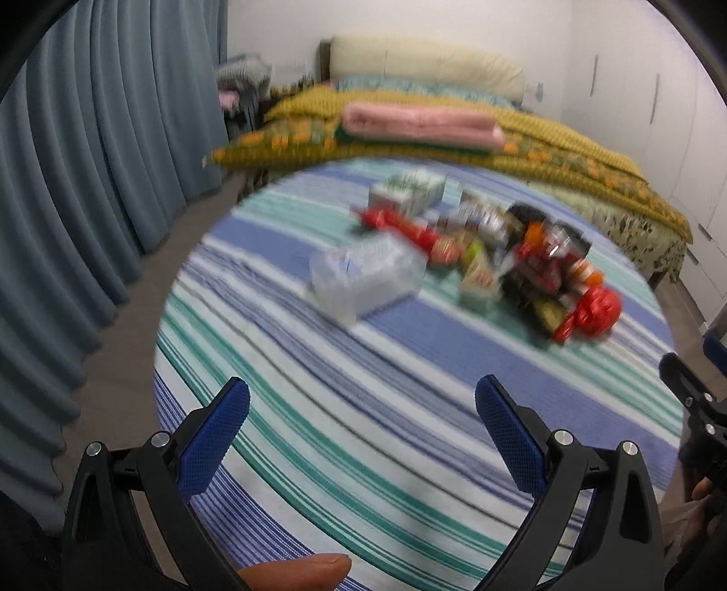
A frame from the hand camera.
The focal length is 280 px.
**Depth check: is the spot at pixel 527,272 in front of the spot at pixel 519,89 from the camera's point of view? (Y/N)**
Y.

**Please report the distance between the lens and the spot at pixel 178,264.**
About 1.049 m.

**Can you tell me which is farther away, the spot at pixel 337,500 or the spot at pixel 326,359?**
The spot at pixel 326,359.

